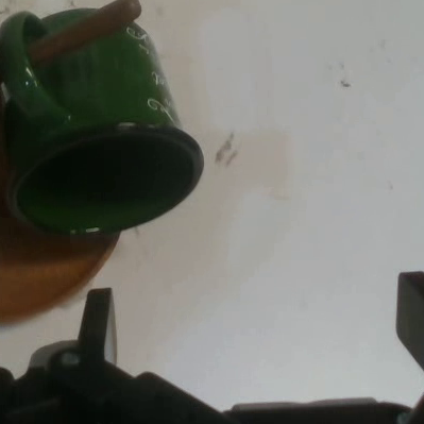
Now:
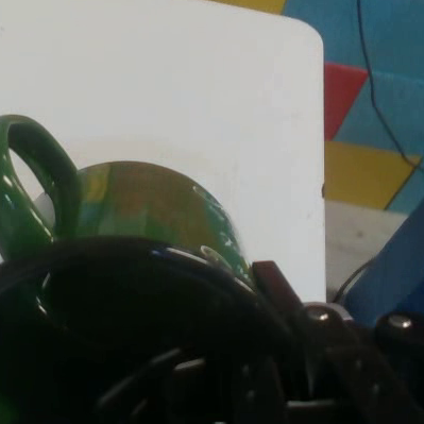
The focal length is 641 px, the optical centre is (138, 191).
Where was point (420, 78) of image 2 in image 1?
out of view
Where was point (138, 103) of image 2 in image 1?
out of view
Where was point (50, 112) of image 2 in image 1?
out of view
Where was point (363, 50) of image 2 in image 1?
out of view
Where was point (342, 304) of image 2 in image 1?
hidden
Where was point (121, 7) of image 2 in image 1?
out of view
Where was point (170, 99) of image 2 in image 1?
out of view
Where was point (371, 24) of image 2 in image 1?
out of view
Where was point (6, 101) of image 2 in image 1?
out of view
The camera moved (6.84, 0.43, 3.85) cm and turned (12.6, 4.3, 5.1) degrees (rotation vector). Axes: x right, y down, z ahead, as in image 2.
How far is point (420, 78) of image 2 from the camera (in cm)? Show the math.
Match in image 1: out of view, so can't triangulate
Estimated depth ≈ 89.6 cm
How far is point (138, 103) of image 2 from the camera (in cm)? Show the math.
Match in image 1: out of view, so can't triangulate
Estimated depth ≈ 47.3 cm
